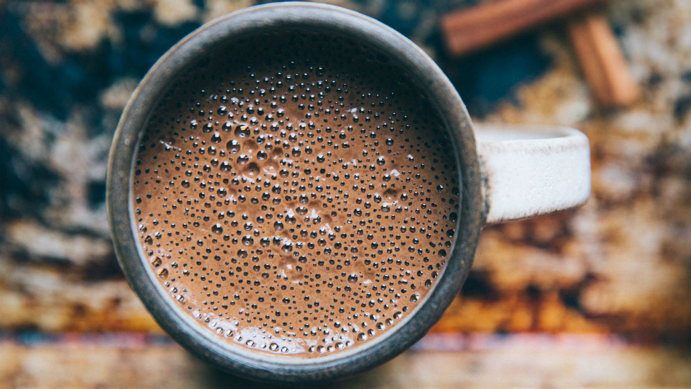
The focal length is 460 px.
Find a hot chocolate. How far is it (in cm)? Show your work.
Position in the image: (295, 195)
Edge pixels: (156, 109), (433, 280)
Size in pixels = √((433 − 156)² + (280 − 109)²) = 326 px
Real size ≈ 7.5 cm
Distance = focal length × real size ÷ size in pixels = 460 × 7.5 ÷ 326 = 10.6 cm
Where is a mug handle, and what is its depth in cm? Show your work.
Position in the image: (531, 169)
Edge pixels: (481, 172), (589, 168)
Size in pixels = √((589 − 481)² + (172 − 168)²) = 108 px
Real size ≈ 2.4 cm
Distance = focal length × real size ÷ size in pixels = 460 × 2.4 ÷ 108 = 10.2 cm
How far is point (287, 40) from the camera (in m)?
0.103
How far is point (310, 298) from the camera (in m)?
0.108
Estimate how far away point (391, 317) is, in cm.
10.7
